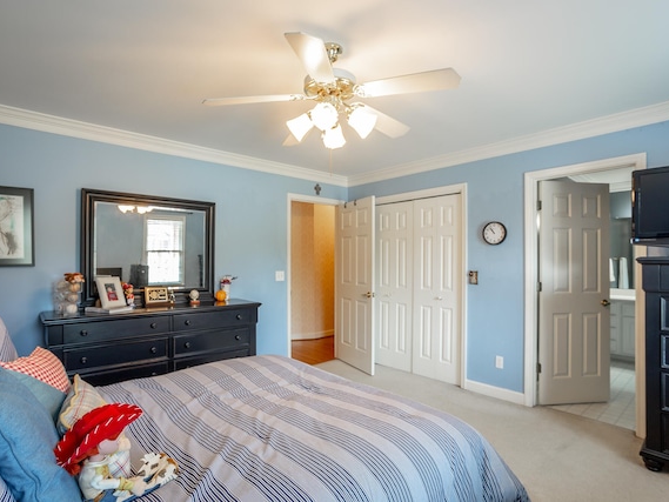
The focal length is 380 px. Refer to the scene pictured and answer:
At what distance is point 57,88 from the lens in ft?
7.74

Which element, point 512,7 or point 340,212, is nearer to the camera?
point 512,7

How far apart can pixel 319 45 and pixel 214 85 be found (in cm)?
115

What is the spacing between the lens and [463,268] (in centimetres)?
386

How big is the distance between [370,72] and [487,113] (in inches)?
43.0

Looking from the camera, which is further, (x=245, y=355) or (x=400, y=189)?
(x=400, y=189)

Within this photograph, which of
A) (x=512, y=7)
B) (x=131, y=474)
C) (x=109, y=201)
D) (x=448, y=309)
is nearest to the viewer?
(x=131, y=474)

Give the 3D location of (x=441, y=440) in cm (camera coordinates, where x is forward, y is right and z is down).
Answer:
(145, 41, 73)

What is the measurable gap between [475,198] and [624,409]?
7.50ft

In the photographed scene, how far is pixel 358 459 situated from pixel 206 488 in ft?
1.57

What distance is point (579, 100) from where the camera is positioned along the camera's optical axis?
2.59 metres

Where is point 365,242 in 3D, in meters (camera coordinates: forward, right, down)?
(4.47, 0.36, -0.10)

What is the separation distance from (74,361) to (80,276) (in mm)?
611

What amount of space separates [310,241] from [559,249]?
3.67 meters

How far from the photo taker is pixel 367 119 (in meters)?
1.96

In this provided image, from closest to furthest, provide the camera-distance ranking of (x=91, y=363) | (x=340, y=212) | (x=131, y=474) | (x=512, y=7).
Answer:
(x=131, y=474), (x=512, y=7), (x=91, y=363), (x=340, y=212)

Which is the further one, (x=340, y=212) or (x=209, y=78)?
(x=340, y=212)

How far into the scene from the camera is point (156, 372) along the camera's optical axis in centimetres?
295

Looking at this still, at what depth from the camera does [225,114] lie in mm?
2792

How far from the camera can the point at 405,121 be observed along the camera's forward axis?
2.95 m

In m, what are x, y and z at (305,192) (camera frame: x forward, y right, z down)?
(4.58, -0.36, -0.72)

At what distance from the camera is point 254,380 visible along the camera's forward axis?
6.69 ft

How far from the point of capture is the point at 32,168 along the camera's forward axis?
2787 mm
